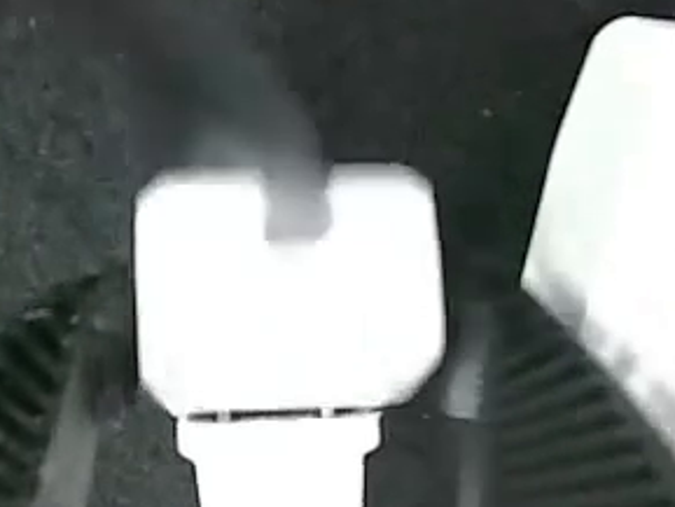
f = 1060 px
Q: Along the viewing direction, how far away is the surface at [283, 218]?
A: 11.0 centimetres
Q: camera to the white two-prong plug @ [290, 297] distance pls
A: 11.0 centimetres
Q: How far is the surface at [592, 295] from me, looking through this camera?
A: 12.3 centimetres
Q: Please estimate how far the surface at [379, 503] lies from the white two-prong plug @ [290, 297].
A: 6.2 centimetres
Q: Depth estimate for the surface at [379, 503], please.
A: 16.2 centimetres
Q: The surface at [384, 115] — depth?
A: 13.1 centimetres
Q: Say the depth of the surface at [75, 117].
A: 12.9 centimetres
